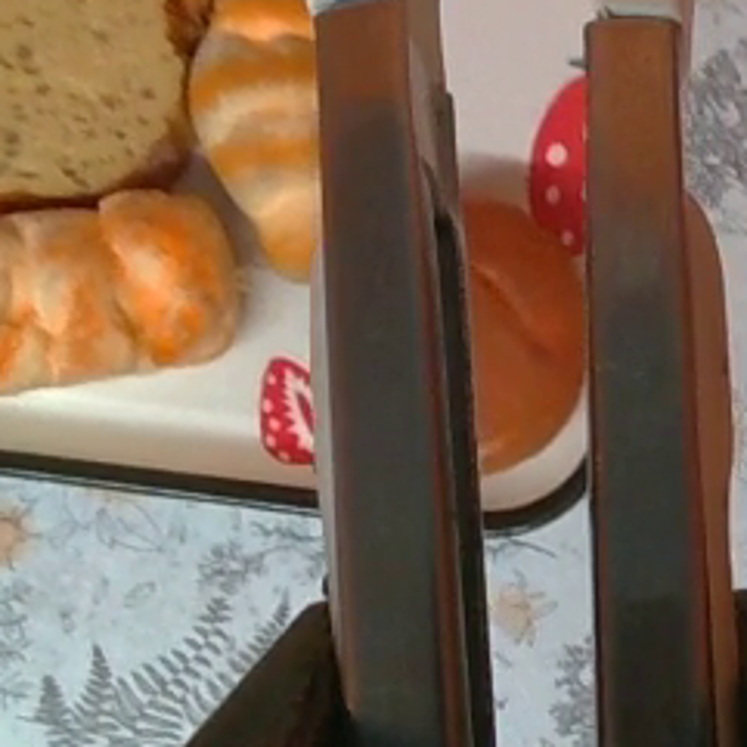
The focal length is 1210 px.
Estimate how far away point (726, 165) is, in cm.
43.8
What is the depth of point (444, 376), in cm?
8.1
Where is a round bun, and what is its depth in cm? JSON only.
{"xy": [525, 292], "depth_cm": 38.1}
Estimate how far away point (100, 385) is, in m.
0.419
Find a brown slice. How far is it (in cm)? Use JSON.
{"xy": [79, 35], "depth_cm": 41.9}
